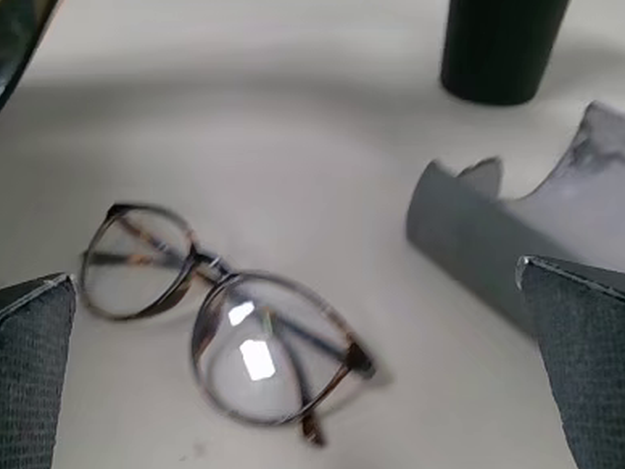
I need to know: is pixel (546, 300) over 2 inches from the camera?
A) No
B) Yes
B

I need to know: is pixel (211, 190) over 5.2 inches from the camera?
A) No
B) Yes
B

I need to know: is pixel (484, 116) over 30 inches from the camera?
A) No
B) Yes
A

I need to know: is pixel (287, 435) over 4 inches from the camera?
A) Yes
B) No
A

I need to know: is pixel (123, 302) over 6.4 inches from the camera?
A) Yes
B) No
A

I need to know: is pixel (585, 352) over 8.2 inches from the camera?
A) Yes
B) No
B

